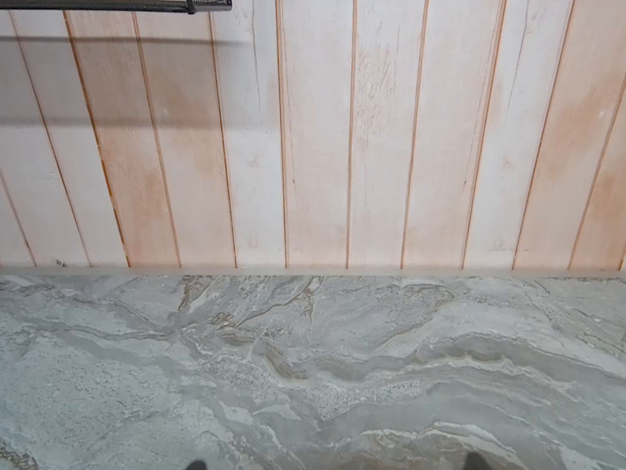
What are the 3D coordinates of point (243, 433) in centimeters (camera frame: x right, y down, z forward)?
(-5.0, 13.7, 29.9)

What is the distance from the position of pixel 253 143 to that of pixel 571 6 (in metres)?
0.324

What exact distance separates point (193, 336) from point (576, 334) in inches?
14.08

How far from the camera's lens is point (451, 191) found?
440 mm

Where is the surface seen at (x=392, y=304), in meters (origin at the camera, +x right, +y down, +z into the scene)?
(0.083, 0.067, 0.409)

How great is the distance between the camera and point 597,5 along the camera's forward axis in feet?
1.173

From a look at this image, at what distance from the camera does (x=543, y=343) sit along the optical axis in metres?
0.355

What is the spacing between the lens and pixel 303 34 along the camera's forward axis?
1.258 feet

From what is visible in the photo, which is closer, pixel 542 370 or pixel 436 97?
pixel 542 370

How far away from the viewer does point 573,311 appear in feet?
1.276

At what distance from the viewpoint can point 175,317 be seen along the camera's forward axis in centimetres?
40.7

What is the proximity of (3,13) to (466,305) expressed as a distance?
50.6 centimetres

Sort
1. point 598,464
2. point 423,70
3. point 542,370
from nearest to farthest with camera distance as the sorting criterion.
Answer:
point 598,464, point 542,370, point 423,70

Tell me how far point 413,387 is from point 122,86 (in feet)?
1.247

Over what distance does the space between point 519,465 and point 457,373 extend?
0.259ft

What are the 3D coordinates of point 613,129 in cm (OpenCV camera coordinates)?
(31.1, -10.2, 40.2)

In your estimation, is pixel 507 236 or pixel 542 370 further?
pixel 507 236

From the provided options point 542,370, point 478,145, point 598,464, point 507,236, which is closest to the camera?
point 598,464

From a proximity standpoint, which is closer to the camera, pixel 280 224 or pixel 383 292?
pixel 383 292

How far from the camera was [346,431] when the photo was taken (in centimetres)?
29.6

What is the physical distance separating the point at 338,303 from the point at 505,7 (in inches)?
12.00

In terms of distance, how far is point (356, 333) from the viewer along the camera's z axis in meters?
0.377

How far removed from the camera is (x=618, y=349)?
0.345 m
